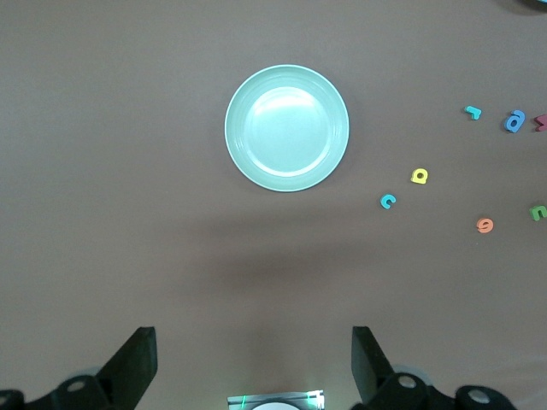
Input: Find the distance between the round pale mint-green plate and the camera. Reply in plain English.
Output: About 53.9cm from the camera.
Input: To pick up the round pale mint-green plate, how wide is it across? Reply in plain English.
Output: My estimate is 19.5cm.
